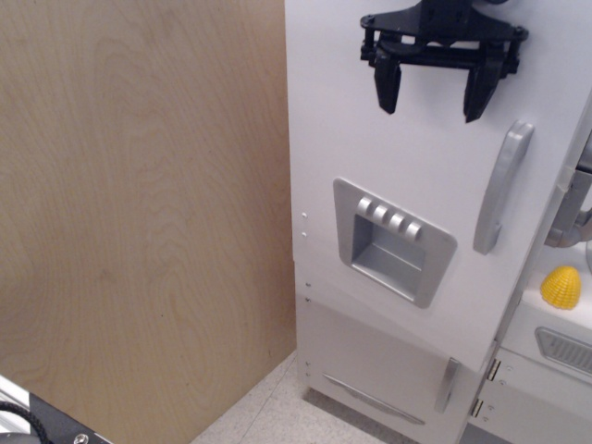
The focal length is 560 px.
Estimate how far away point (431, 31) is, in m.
0.348
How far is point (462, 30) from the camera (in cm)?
34.2
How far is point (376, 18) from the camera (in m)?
0.365
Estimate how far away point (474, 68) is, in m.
0.369
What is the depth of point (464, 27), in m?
0.341
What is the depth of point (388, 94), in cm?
39.0
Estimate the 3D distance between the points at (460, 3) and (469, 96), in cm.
7.7
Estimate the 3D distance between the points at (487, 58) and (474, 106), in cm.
3.6
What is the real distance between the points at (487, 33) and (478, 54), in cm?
1.9
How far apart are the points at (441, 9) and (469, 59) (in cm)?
4.5
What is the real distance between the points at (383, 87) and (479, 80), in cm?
6.3
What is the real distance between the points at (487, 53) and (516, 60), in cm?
1.9
